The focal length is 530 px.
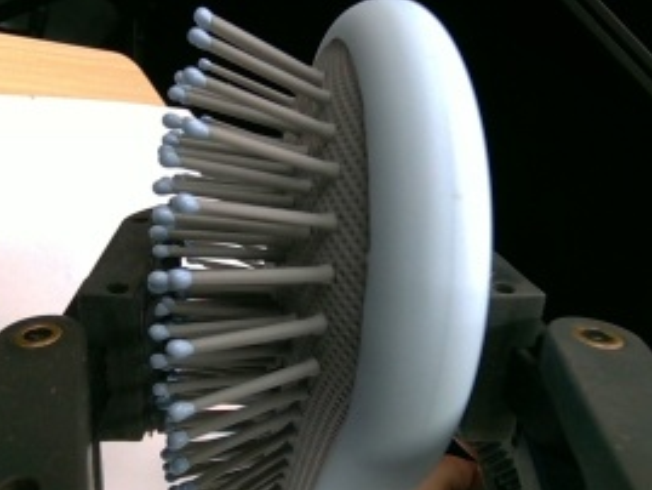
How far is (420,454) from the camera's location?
0.233 feet

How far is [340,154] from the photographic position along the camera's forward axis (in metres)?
0.08

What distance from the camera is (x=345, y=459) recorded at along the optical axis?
7.4 cm

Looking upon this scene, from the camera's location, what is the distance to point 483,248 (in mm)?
68

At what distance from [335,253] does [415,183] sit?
0.67 inches

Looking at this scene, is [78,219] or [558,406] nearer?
[558,406]

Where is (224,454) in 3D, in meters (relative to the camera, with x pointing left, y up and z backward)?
(0.017, -0.034, -0.084)

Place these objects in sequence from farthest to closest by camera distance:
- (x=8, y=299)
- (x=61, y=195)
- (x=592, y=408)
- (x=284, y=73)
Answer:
1. (x=61, y=195)
2. (x=8, y=299)
3. (x=284, y=73)
4. (x=592, y=408)

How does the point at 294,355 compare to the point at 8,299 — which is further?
the point at 8,299

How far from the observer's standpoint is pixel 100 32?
0.95 meters

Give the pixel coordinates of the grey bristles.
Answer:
(238, 287)

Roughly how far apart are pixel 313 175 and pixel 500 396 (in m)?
0.05

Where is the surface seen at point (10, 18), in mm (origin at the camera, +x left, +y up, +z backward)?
(453, 328, -703)

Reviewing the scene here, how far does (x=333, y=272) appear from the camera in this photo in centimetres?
7.8

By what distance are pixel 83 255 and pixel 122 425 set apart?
28.4 cm

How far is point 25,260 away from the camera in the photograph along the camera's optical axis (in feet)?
0.97

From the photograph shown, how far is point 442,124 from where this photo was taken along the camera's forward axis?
0.07 meters

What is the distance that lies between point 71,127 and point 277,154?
37.7 cm
